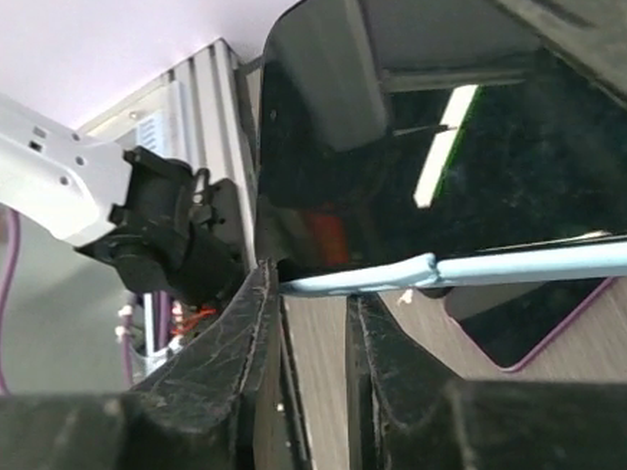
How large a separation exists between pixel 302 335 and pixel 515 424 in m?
0.46

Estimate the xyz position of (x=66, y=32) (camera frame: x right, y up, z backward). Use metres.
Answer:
(-0.267, 0.220, -0.672)

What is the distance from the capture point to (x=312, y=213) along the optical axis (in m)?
0.15

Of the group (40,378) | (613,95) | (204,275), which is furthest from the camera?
(40,378)

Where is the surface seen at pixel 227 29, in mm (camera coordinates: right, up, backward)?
(-100, 240, -721)

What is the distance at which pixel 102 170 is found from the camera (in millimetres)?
419

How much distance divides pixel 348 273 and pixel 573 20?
0.212ft

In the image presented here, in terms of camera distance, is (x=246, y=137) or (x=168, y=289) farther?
(x=246, y=137)

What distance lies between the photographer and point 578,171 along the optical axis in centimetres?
8.6

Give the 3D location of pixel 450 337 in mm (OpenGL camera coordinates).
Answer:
(94, -70, -425)

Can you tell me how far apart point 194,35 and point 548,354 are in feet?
1.75

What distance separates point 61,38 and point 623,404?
74.1cm

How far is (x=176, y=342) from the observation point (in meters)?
0.54

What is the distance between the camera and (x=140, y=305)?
59.1cm

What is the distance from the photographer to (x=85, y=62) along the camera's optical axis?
0.71m

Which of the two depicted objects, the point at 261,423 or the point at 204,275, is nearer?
the point at 261,423

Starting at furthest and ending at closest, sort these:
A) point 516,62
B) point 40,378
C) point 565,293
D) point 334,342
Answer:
point 40,378 → point 334,342 → point 565,293 → point 516,62

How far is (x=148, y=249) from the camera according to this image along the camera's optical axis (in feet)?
1.44

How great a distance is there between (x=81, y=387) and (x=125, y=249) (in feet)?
0.71

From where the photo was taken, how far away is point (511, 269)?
0.300 ft

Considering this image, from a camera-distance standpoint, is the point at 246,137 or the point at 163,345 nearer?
the point at 163,345

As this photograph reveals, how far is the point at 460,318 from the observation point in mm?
421

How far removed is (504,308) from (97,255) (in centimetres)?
28.4
